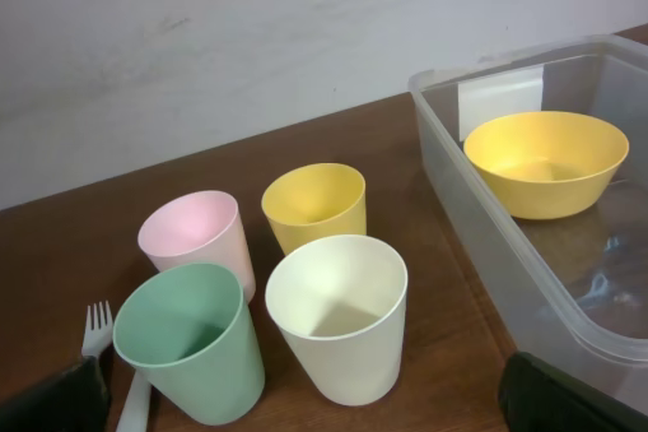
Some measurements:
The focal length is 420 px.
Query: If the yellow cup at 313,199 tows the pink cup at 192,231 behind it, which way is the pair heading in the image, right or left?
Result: right
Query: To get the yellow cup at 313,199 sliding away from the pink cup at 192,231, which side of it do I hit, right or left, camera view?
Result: left
